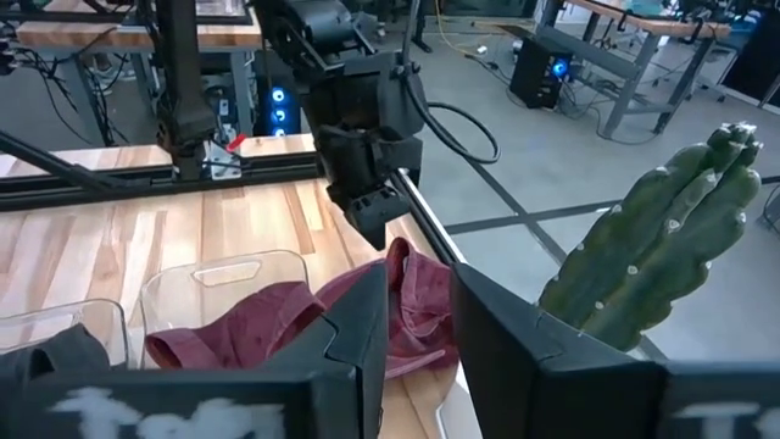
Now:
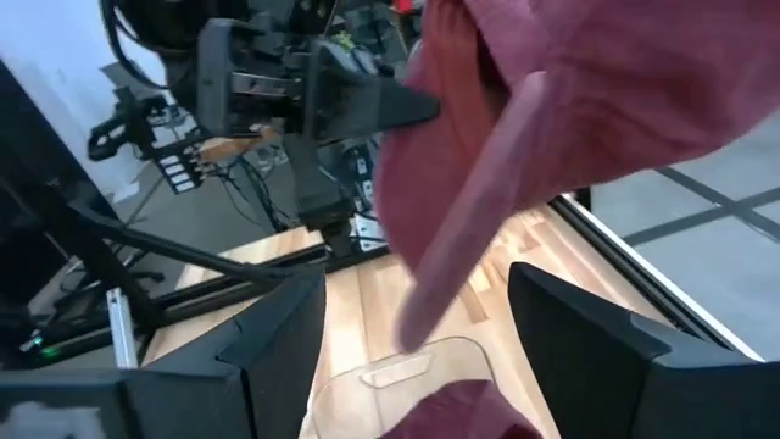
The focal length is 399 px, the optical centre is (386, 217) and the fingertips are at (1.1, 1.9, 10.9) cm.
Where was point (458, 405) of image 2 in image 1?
[274, 298]
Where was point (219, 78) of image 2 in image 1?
out of view
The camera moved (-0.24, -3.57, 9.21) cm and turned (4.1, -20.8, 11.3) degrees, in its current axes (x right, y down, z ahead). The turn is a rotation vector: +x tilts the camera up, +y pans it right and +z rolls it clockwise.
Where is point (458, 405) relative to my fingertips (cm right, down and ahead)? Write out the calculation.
Same point in image 1: (274, 298)
Lens distortion: small
With the camera's turn undone = (274, 298) rotated by (-4.1, 20.8, -11.3) degrees = (441, 332)
Disparity in y = 332 - 405 = -73 px
Pixels from centre = 332 - 217 = 115 px
Depth = (focal length · move down - pixels from centre · move ahead) / disparity = (399 · (-3.57) - 115 · 9.21) / (-73) = (-1424.43 - 1059.15) / (-73) = -2483.58 / (-73) = 34.0 cm
Right of the camera = (x - centre x) · depth / focal length = (458 - 386) · 34.0 / 399 = 6.1 cm
Down from the camera = (y - centre y) · depth / focal length = (405 - 217) · 34.0 / 399 = 16.0 cm
Offset = (right, down, depth) - fingertips = (6.1, 16.0, 34.0) - (1.1, 1.9, 10.9) = (5.0, 14.1, 23.1) cm
If I closed now, would that point be between the fingertips? no
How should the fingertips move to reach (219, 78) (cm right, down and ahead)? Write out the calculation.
Same point in image 1: out of view, so can't triangulate
Depth by eye ≈ 19.7 cm
Right of the camera = (x - centre x) · depth / focal length = (219 - 386) · 19.7 / 399 = -8.2 cm
Down from the camera = (y - centre y) · depth / focal length = (78 - 217) · 19.7 / 399 = -6.9 cm
Offset = (right, down, depth) - fingertips = (-8.2, -6.9, 19.7) - (1.1, 1.9, 10.9) = (-9.3, -8.8, 8.8) cm
If I closed now, would that point be between the fingertips? no
